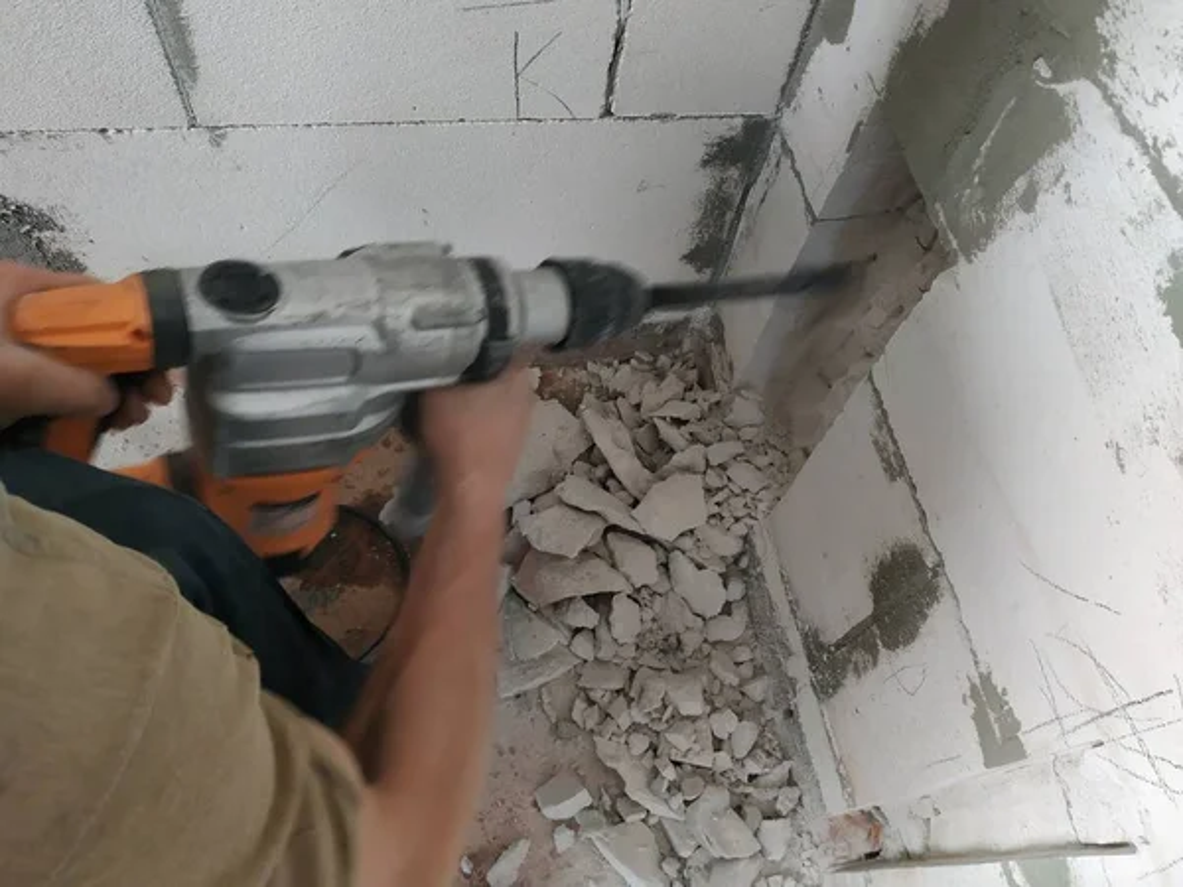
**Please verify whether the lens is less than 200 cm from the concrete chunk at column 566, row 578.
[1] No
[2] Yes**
[2] Yes

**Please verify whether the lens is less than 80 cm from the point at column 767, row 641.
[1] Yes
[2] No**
[2] No

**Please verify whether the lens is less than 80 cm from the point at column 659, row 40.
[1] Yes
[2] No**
[2] No

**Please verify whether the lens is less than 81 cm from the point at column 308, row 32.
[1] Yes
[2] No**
[2] No

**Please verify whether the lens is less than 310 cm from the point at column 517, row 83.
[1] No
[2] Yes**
[2] Yes

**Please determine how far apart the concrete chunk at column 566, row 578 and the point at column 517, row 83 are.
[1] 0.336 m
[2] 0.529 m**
[2] 0.529 m

